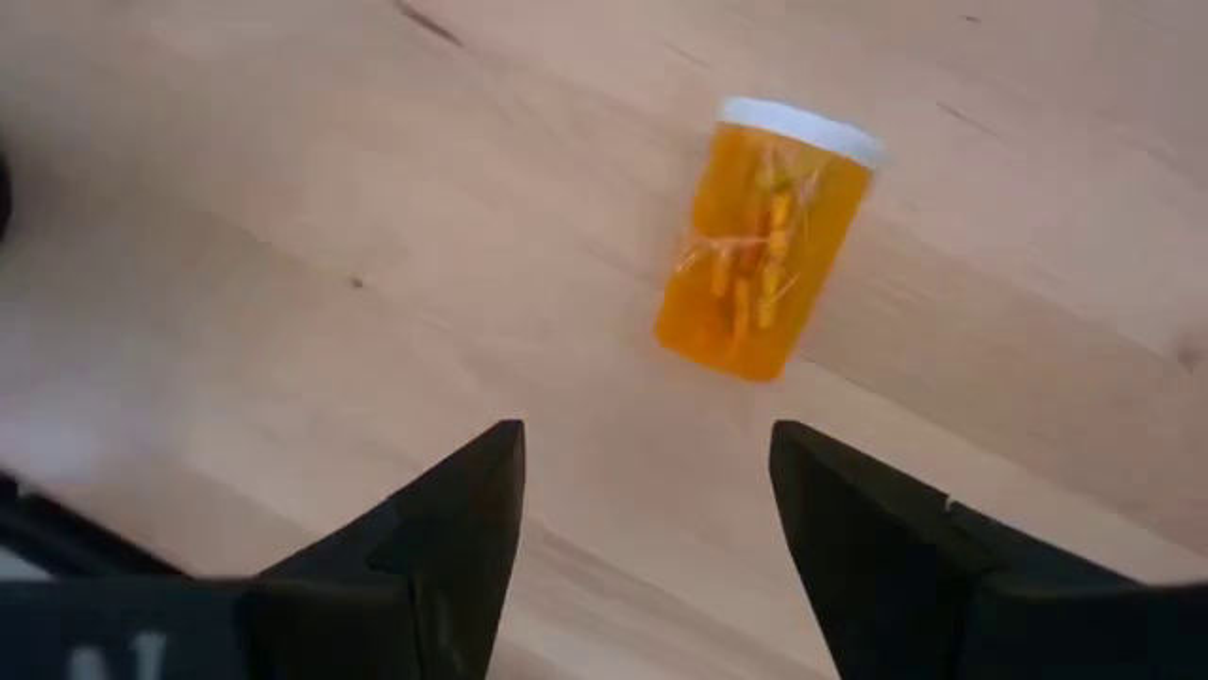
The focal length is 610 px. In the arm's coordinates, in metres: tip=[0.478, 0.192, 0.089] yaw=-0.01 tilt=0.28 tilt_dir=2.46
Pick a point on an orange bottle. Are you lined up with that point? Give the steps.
Orange bottle: pixel (765, 237)
Going straight down, the gripper lands at: (691, 365)
Offset right in the picture ≈ 0.018 m
Offset up in the picture ≈ 0.036 m
Picture right, in the arm's axes = (cos(yaw), sin(yaw)) = (cos(-0.01), sin(-0.01)) = (1.000, -0.010)
Picture up, in the arm's axes = (-sin(yaw), cos(yaw)) = (0.010, 1.000)
Move = offset right * picture right + offset up * picture up = 0.018 * (1.000, -0.010) + 0.036 * (0.010, 1.000) = (0.018, 0.036) m
Goal = tip + move = (0.478, 0.192) + (0.018, 0.036) = (0.496, 0.228) m
Length of the move = sqrt(0.018^2 + 0.036^2) = 0.040 m
Lined up (within 0.02 m)? 0.040 >= 0.02, so no
